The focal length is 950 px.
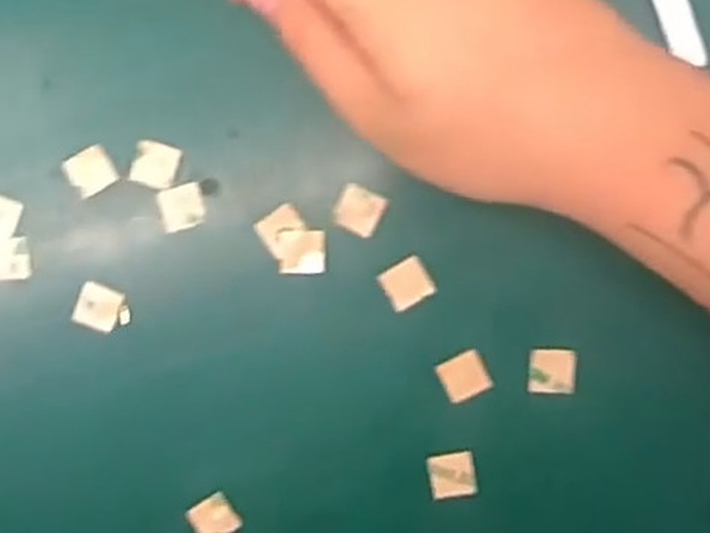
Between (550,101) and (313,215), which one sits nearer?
(550,101)

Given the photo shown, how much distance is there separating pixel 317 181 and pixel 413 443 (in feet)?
0.337

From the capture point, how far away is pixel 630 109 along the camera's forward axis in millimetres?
254

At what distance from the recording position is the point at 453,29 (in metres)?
0.249

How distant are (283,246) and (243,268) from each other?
0.017 metres

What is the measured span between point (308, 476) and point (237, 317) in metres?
0.066

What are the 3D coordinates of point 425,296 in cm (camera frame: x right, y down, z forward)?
(2.5, 1.1, 34.2)

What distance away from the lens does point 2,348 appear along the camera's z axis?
0.356 m

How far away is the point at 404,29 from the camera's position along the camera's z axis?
0.251 metres

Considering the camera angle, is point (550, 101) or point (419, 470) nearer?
point (550, 101)

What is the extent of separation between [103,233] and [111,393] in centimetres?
6.0

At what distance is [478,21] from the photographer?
24.9 cm

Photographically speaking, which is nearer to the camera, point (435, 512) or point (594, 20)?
point (594, 20)

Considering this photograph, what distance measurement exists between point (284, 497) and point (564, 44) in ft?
0.658

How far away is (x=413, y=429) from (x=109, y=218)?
136mm

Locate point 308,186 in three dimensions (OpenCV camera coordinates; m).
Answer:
(-0.017, -0.029, 0.340)

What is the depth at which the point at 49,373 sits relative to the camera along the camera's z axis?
1.163ft

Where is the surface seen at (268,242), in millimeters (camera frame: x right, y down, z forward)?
(-31, -9, 342)

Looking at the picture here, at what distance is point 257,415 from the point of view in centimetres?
35.6

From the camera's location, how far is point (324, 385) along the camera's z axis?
352mm

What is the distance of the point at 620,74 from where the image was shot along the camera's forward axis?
0.254 meters
